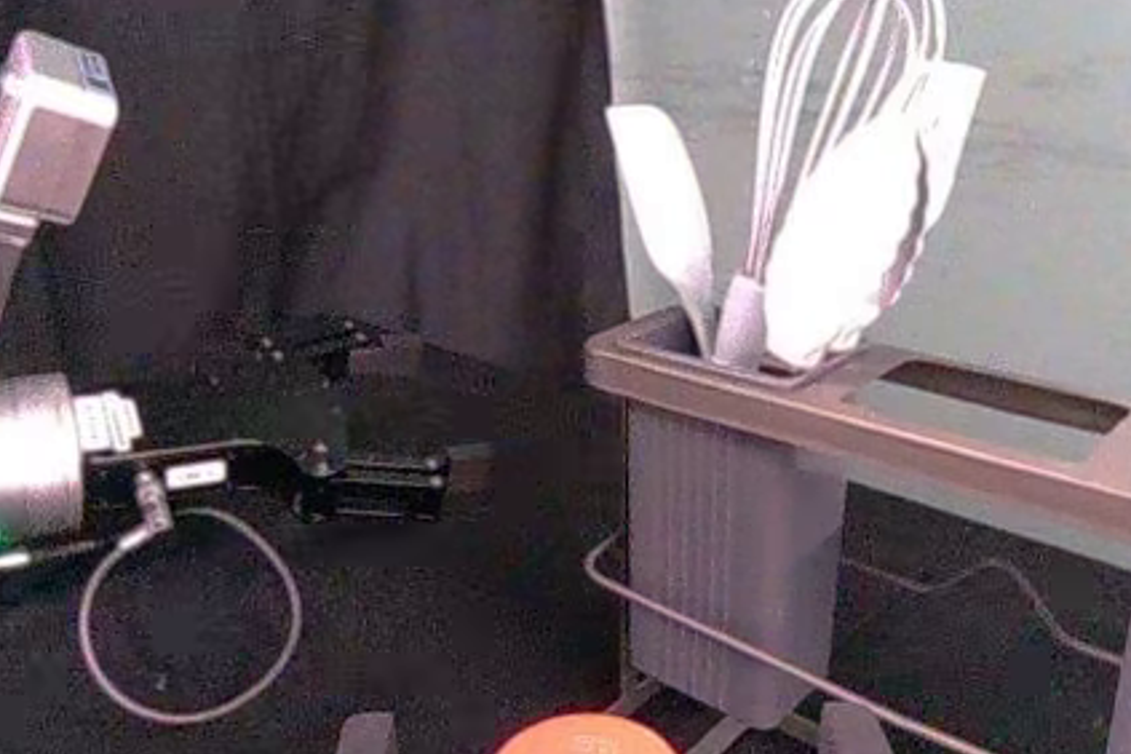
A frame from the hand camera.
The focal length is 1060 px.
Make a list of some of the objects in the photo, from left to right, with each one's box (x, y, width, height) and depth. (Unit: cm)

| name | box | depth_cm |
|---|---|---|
| white spatula | [607, 104, 107, 252] | 34.0 |
| white spatula | [882, 61, 105, 249] | 29.7 |

